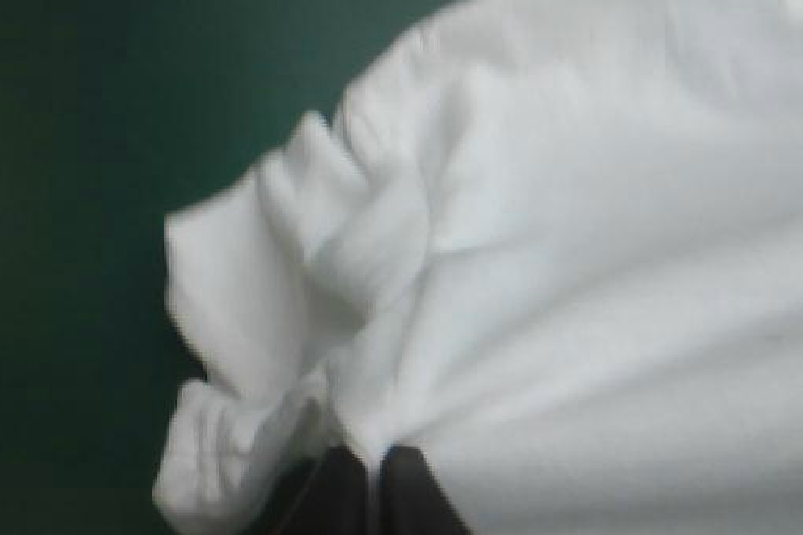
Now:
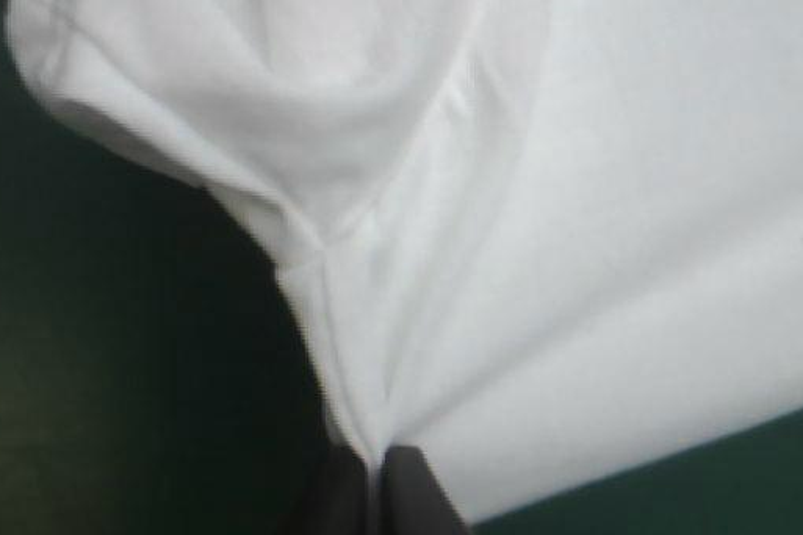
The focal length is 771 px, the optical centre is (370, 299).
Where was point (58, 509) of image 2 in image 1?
out of view
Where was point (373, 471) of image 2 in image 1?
on the gripper
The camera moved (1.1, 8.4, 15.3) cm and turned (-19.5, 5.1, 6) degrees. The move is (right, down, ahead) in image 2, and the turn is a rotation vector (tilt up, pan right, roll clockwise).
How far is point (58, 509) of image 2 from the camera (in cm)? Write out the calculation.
Match in image 1: out of view, so can't triangulate
Depth by eye ≈ 16.0 cm
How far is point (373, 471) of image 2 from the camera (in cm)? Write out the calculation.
Match in image 1: it moves with the camera, so can't triangulate
Depth by eye ≈ 10.7 cm
